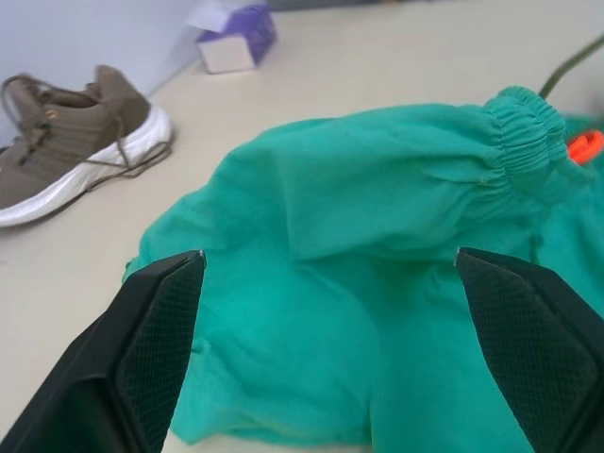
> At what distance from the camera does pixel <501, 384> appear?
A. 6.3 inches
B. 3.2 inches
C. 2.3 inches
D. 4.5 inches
B
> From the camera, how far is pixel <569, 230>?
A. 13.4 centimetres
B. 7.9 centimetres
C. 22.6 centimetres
C
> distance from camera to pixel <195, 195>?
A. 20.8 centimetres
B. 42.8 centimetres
A
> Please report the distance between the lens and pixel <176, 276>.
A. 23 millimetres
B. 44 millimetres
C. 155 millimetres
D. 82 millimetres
D
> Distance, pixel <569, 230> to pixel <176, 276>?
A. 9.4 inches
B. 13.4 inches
A
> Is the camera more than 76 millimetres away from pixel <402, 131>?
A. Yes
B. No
A
